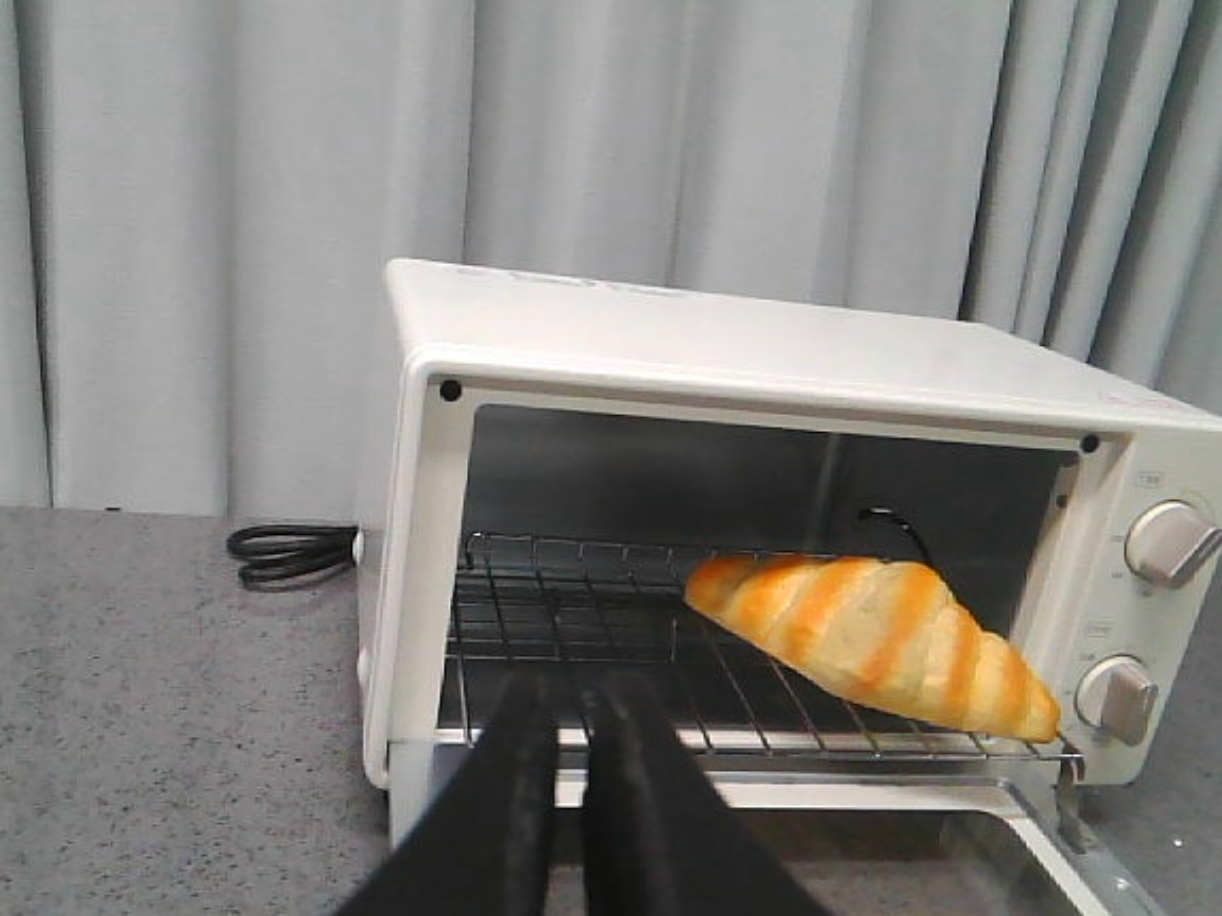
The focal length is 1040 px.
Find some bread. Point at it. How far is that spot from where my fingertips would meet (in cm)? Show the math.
Where the fingertips would meet: pixel (575, 748), depth ≈ 11.6 cm
Bread: pixel (878, 632), depth ≈ 41.6 cm
Ahead = object depth − fingertip depth = 41.6 − 11.6 = 30.0 cm
Right of the fingertips ≈ 11.9 cm
Down from the fingertips ≈ 3.9 cm
Distance = √(ahead² + right² + down²) = √(30.0² + 11.9² + 3.9²) = 32.5 cm
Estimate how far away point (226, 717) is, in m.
0.488
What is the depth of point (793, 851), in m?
0.453
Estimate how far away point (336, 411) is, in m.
0.724
